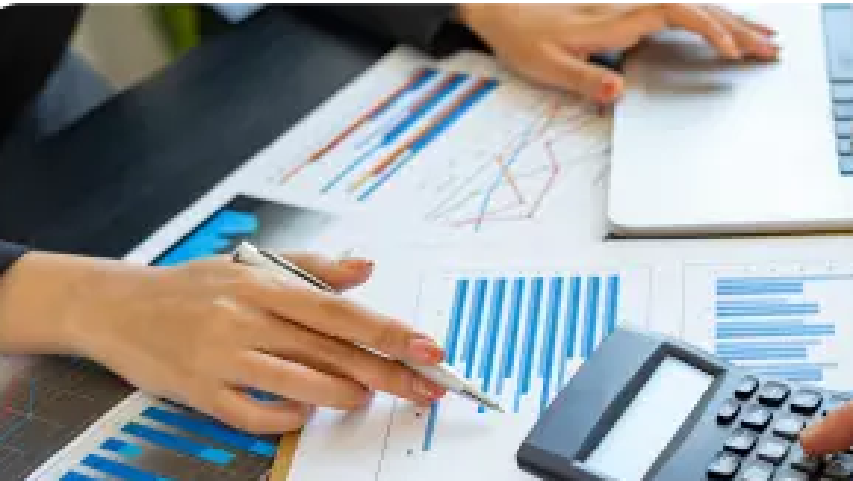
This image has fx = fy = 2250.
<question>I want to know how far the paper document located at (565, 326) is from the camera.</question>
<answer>94.7 cm, roughly.</answer>
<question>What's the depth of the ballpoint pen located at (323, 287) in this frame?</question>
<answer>Maybe 94.3 cm.</answer>
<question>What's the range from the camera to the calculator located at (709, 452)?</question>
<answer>It's roughly 85.2 cm from the lens.</answer>
